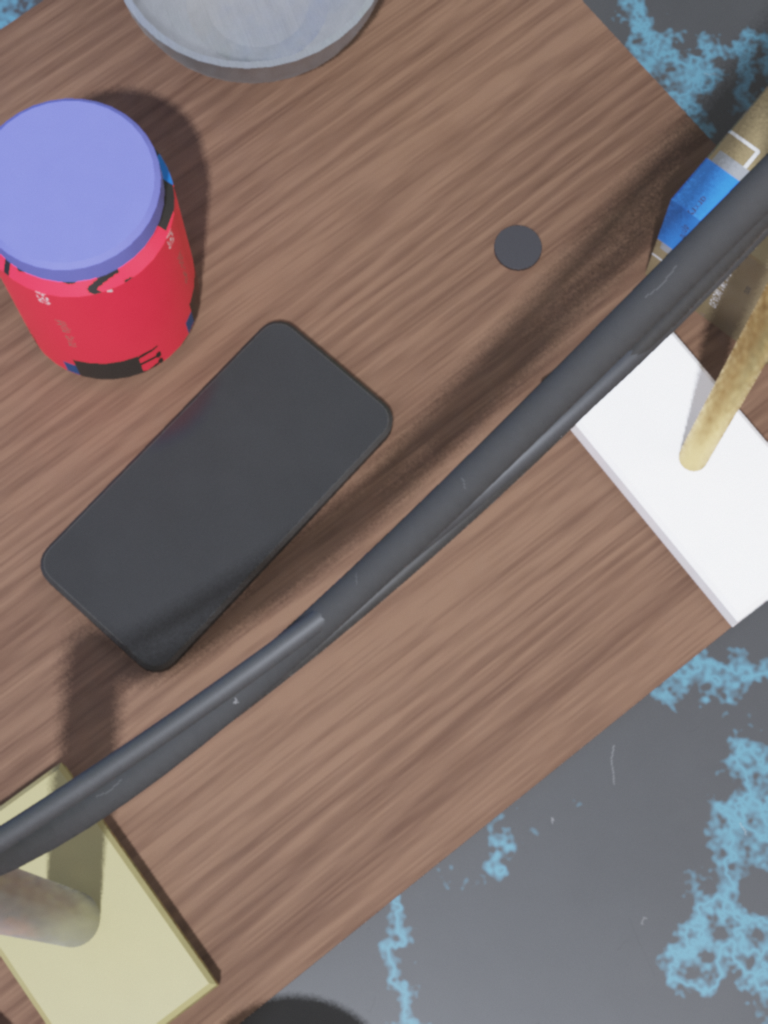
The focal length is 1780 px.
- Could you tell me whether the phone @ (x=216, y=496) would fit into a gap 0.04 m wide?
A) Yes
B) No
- B
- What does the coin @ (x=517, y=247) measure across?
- 0.020 m
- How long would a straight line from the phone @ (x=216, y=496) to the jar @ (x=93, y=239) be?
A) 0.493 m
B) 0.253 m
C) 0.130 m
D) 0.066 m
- C
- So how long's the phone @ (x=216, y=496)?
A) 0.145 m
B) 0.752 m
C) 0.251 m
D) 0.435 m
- A
